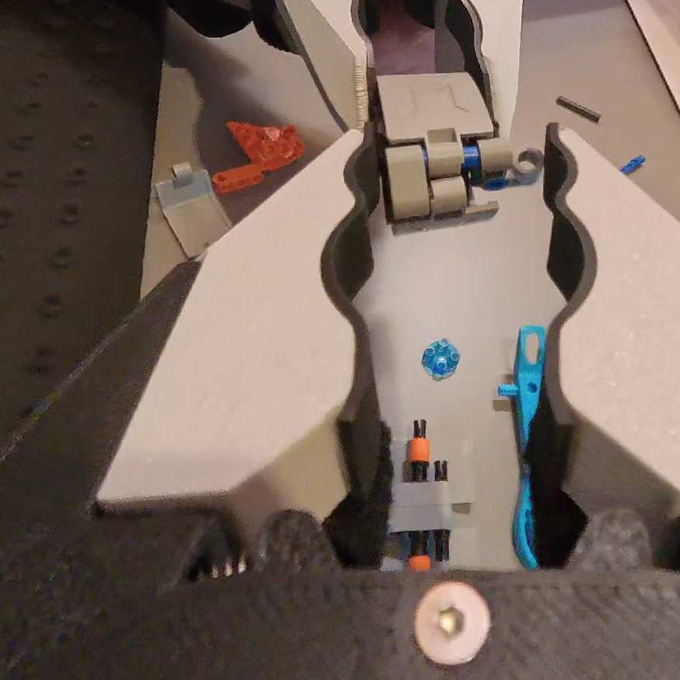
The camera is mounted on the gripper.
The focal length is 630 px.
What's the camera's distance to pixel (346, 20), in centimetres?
Somewhere near 16 centimetres.
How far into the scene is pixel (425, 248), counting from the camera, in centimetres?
Pixel (425, 248) sits about 31 centimetres away.
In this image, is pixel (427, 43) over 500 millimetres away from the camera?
Nope.
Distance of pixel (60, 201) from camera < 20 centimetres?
Nope.
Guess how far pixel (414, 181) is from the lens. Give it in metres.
Its depth is about 0.13 metres.
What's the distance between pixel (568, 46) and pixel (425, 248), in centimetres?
Just about 23 centimetres.
